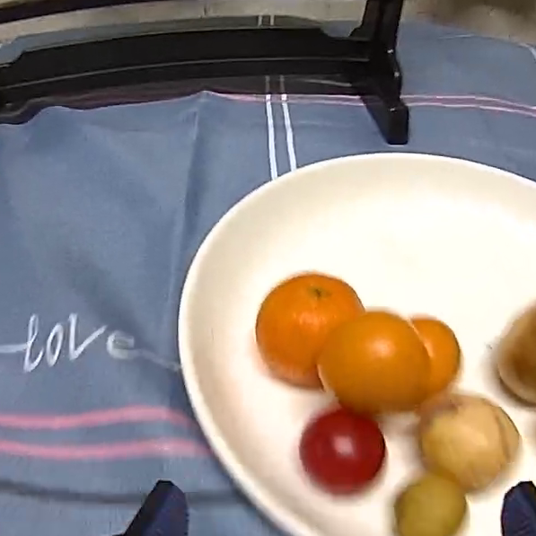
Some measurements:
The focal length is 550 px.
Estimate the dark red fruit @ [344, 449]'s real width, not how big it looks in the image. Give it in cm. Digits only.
3.0
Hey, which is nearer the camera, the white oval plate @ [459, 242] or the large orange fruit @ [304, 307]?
large orange fruit
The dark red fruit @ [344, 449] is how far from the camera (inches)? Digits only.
7.4
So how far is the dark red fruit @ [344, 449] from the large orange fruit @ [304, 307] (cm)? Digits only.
5.8
